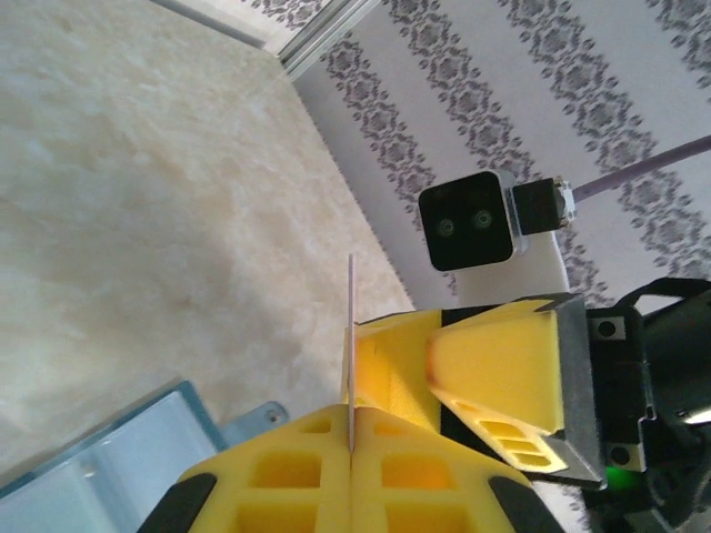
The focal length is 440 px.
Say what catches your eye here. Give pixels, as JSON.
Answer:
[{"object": "card", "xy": [351, 355]}]

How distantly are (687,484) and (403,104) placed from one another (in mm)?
609

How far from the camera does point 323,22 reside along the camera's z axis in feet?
2.311

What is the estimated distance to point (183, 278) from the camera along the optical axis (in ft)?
1.110

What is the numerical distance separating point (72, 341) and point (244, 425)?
13.0 cm

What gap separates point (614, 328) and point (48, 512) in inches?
10.22

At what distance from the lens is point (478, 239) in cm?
20.0

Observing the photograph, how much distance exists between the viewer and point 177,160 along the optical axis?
39.5 centimetres

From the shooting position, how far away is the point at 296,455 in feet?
0.233

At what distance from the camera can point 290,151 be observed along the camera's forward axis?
0.580 metres

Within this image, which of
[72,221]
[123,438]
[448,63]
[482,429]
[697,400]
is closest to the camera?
[482,429]

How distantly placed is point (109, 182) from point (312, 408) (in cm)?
24.5

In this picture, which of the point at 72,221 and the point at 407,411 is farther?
the point at 72,221

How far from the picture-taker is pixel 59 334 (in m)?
0.248

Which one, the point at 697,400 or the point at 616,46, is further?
the point at 616,46

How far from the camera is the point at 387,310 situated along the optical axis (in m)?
0.583

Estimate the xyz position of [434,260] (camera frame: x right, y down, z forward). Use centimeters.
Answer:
(4.2, -0.5, 21.3)

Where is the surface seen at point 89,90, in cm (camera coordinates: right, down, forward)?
(-21.0, -14.6, 35.1)
